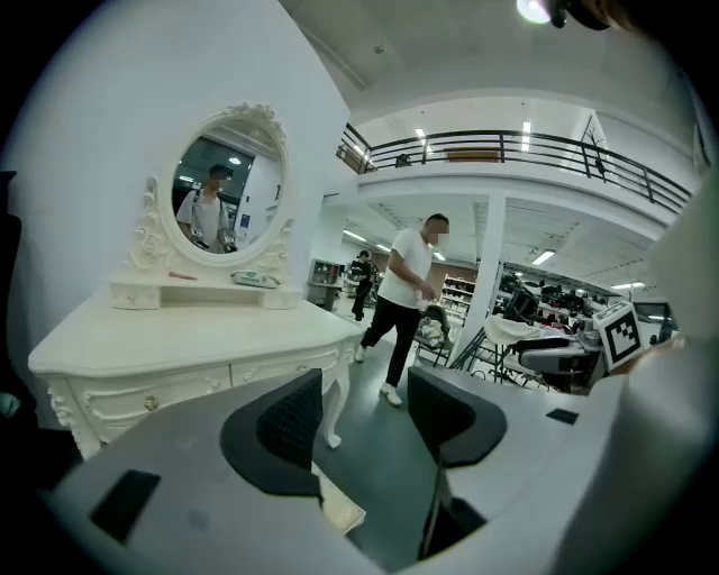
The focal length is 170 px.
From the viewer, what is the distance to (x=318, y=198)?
0.84 meters

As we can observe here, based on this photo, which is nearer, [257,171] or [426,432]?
[426,432]

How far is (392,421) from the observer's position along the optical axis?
105.6 cm

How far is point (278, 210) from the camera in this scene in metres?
0.68

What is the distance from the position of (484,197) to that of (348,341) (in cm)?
243.5

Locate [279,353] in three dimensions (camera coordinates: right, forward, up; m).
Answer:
(-0.222, 0.407, -0.171)

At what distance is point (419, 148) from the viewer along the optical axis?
8.368 feet

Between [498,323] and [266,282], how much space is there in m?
1.47

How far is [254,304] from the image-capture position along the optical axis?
63.4 cm

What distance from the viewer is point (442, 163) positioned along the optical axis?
6.532 ft

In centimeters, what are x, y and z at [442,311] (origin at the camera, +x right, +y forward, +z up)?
(94.6, 192.5, -27.7)

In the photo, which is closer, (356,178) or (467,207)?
(467,207)

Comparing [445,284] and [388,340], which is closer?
[388,340]

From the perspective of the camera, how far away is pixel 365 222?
4.62 metres

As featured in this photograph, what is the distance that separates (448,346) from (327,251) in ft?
11.61

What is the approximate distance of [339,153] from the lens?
263.4 cm

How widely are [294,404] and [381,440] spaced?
123.5cm
